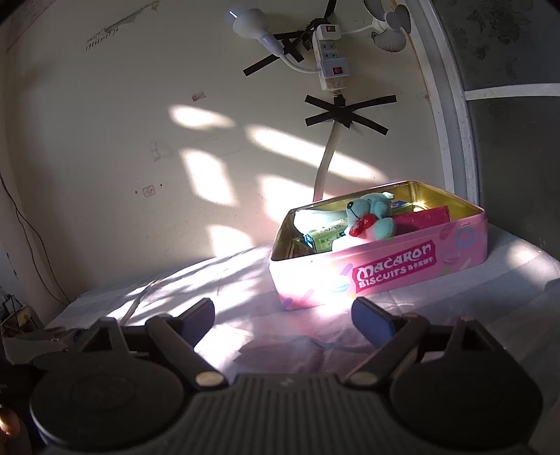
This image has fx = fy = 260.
Let me know the depth of the spot at pixel (442, 413). [millimeters] No need to be exact. Write numbers in words.
=> Forty millimetres.
What is the distance between the spot at pixel (299, 40) and the spot at pixel (442, 413), measured point to point in millimeters? No need to be exact. Write numbers in words.
=> Six hundred seventy-two millimetres.
depth from camera for the spot at pixel (90, 117)
[millimeters] No need to be exact. Write numbers in words.
=> Five hundred twenty-two millimetres.
I'm trying to tell which is farther from the camera, the spot at pixel (263, 328) or the spot at pixel (299, 40).
=> The spot at pixel (299, 40).
How far is the spot at pixel (277, 203) from where the picture was taken in millimeters? No need to be exact. Write numbers in words.
=> Six hundred thirty millimetres.
